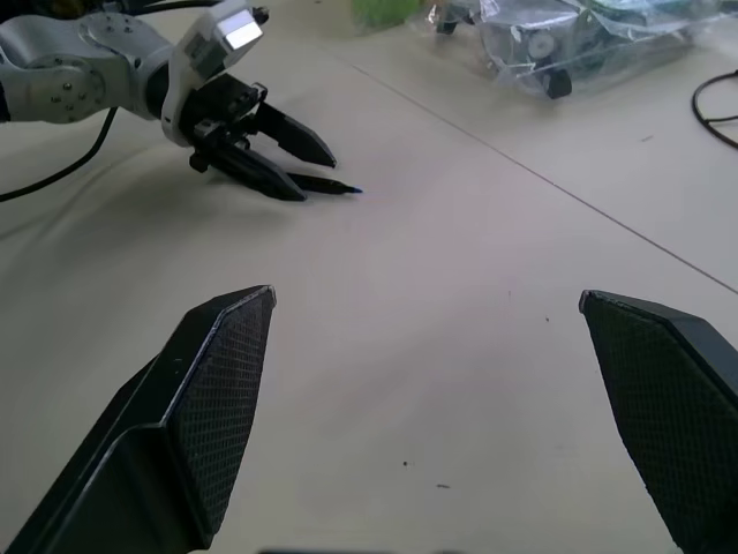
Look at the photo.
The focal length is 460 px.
### From the camera's viewpoint, is the spot at (517, 169) closer in than the spot at (649, 262)? Reply YES or NO.
NO.

### What's the distance between the spot at (649, 262) and the spot at (436, 147)? Round it.
19cm.

### Determine whether the spot at (653, 317) is located at a distance greater than 20cm from the camera. Reply YES or NO.
NO.

### distance camera the spot at (436, 147)
Round it.
40cm.

### camera to the spot at (469, 61) distance pls
Round it.
49cm.

### How far is the spot at (619, 364) from me, looking through this camera? Round it.
9cm.

### What depth would a depth sensor at the camera report for the spot at (215, 307)? Round it.
8cm.

